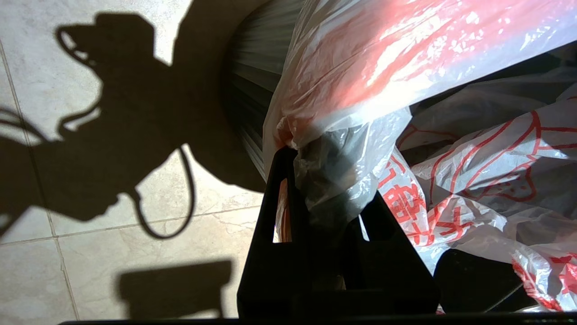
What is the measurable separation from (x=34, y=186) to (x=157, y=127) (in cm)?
14.7

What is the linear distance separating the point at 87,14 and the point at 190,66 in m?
0.106

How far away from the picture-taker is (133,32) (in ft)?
1.020

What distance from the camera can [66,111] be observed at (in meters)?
0.314

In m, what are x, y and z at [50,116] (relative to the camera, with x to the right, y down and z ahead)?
(-0.250, -0.053, 0.311)

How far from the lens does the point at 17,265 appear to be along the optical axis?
0.348m

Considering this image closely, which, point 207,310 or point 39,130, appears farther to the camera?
point 207,310

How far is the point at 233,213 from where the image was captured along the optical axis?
16.44 inches

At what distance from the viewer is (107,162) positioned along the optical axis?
0.343 metres

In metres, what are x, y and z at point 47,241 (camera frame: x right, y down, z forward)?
(-0.285, 0.089, 0.350)

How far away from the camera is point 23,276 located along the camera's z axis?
35.4cm

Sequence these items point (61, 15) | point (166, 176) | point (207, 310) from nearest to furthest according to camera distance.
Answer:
point (61, 15) → point (166, 176) → point (207, 310)

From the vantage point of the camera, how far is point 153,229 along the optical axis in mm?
386

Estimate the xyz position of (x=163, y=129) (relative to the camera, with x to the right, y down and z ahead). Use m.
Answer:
(-0.147, -0.044, 0.352)

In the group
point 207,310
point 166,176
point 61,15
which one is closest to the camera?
point 61,15

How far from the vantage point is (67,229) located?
1.156 ft

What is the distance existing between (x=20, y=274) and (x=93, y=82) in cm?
24.9

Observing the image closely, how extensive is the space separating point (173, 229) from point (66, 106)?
0.189m

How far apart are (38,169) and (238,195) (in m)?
0.227

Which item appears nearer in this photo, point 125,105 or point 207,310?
point 125,105

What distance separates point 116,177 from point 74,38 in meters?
0.153

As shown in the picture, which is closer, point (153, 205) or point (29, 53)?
point (29, 53)

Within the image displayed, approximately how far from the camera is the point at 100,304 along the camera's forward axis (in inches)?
15.66
